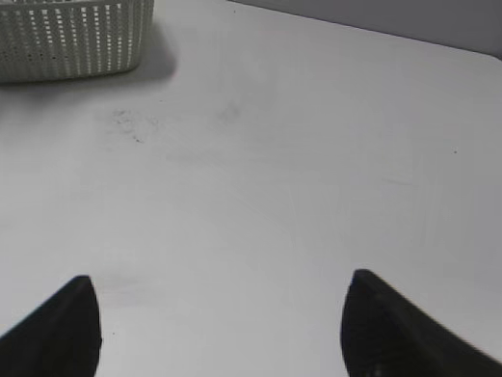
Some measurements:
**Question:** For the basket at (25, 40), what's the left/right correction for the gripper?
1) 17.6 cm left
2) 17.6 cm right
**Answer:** 1

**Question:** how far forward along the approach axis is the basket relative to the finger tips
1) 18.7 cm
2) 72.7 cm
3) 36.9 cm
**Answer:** 3

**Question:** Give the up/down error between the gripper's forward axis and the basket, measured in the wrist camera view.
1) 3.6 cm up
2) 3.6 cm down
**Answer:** 1

